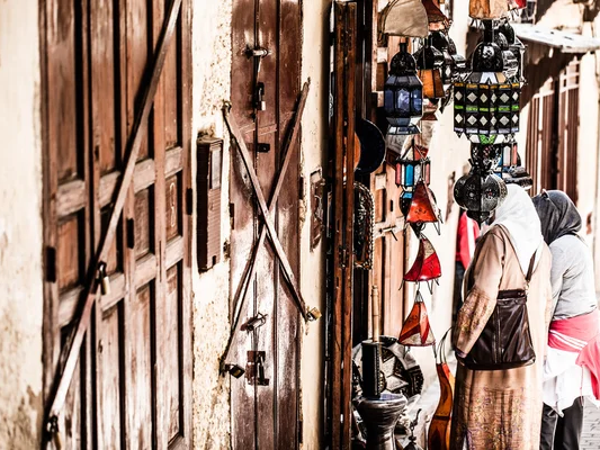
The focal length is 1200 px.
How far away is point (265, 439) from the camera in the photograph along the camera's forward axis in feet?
18.9

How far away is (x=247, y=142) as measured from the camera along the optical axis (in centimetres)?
519

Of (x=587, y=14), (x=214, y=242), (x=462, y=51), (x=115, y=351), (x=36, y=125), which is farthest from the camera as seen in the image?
(x=587, y=14)

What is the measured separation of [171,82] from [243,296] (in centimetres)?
136

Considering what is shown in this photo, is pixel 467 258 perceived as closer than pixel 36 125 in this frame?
No

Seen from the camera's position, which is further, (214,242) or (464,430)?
(464,430)

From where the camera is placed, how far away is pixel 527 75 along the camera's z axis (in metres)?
12.4

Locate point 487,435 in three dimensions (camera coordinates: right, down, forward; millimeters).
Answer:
(1148, 1289, 7343)

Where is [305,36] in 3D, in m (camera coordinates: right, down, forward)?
(0.03, -0.98, 6.23)

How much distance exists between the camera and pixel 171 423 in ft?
14.1

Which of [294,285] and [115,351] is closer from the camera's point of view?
[115,351]

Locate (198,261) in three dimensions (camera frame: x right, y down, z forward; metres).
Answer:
(-0.39, 0.14, 4.60)

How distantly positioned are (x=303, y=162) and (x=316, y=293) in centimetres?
90

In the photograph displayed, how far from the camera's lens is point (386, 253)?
8503mm

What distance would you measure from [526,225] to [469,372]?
0.96 meters

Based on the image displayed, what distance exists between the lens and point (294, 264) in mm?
6164

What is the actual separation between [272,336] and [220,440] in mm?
921

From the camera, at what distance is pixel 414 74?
24.3ft

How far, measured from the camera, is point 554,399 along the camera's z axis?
305 inches

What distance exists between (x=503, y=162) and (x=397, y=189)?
2.61 ft

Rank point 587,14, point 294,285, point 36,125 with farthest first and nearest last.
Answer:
1. point 587,14
2. point 294,285
3. point 36,125

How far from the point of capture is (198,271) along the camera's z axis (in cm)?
461

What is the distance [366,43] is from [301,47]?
1.03 metres
